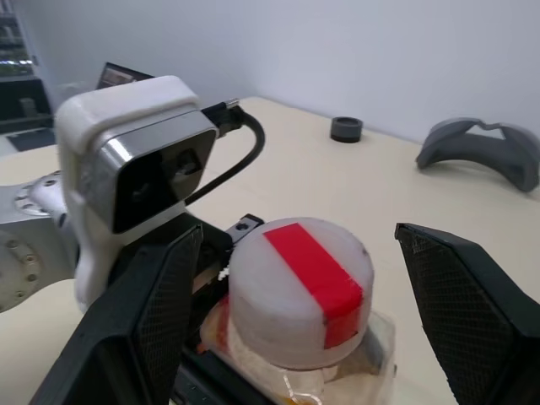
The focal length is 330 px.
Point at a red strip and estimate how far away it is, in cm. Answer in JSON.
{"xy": [338, 294], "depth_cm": 8.4}
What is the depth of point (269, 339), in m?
0.09
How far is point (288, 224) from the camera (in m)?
0.11
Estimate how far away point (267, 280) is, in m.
0.09
